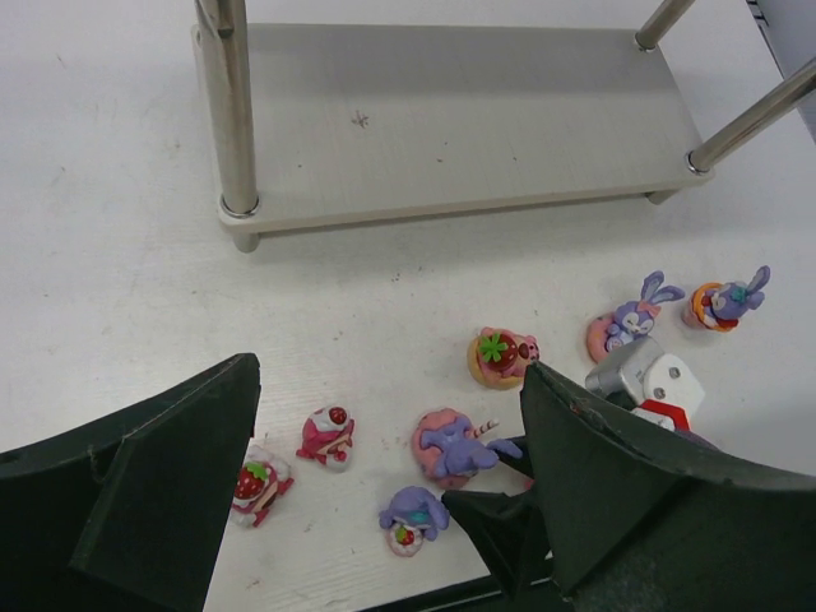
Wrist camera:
Looking at the purple bunny at (633, 321), you'd find the gripper off to the left in this shot.
The sideways direction that takes the gripper away from the purple-blue bunny at (415, 509) is left.
The vertical direction in the picture that takes the purple-blue bunny at (415, 509) to the purple bunny at (633, 321) is up.
